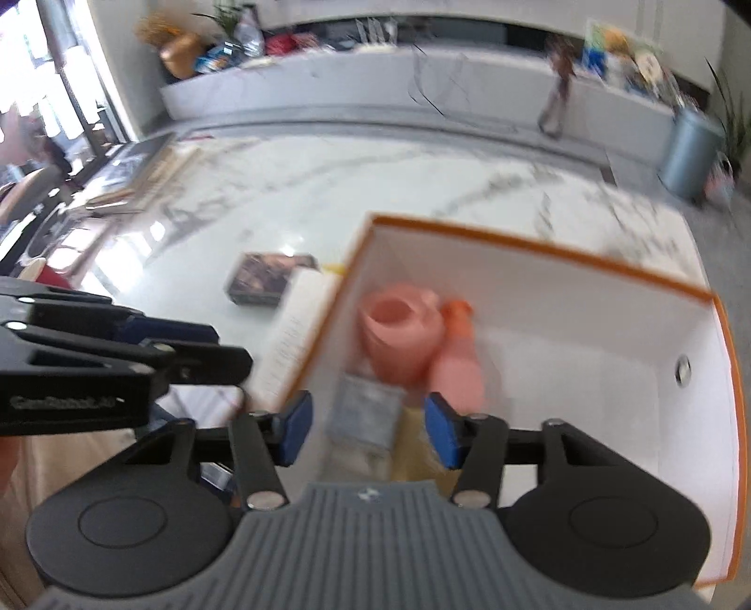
Is the pink jug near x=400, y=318 small enough across to fit between gripper fingers set to 8 cm?
Yes
For the orange cap near x=457, y=312 to reach the location of the pink jug near x=400, y=318, what distances along the camera's left/right, up/down and forward/back are needed?
Left: 5.2 cm; down: 0.5 cm; back: 3.0 cm
